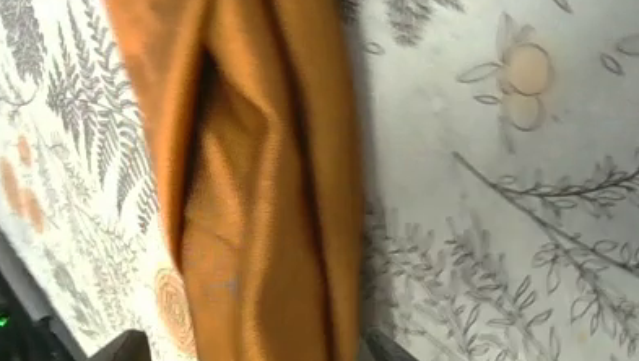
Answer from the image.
Question: Identify the one closer to the camera: the spot at pixel x=532, y=78 or the spot at pixel x=234, y=329.
Answer: the spot at pixel x=532, y=78

Question: Can you tell me which is farther away, the spot at pixel x=273, y=186 or the spot at pixel x=21, y=322?
Answer: the spot at pixel x=21, y=322

Question: What is the distance between the camera and the spot at pixel x=295, y=309? Write numbers in words.
Answer: seventeen centimetres

Question: how far away is the spot at pixel x=512, y=345 from the camera in this shot
Write numbers in words.
Answer: sixteen centimetres

